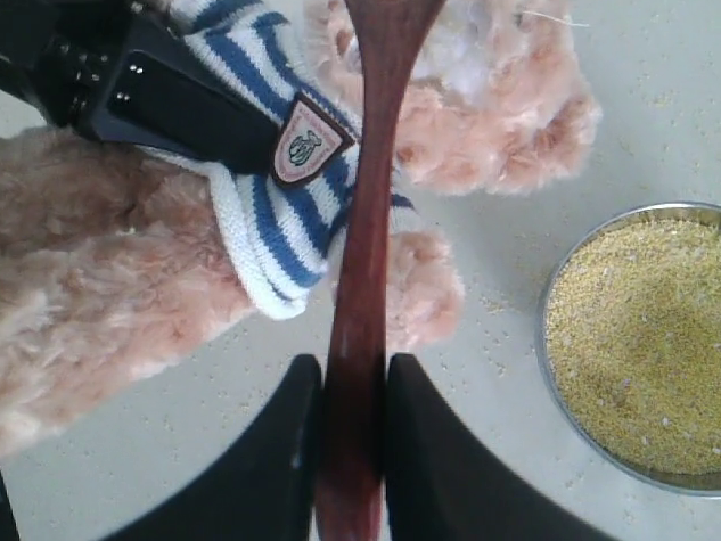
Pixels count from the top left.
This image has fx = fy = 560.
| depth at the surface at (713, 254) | 30 cm |
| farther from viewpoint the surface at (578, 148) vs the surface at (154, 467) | The surface at (154, 467) |
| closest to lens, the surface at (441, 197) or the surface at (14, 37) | The surface at (14, 37) |
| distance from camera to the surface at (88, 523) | 37 cm |
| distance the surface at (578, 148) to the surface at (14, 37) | 21 cm |
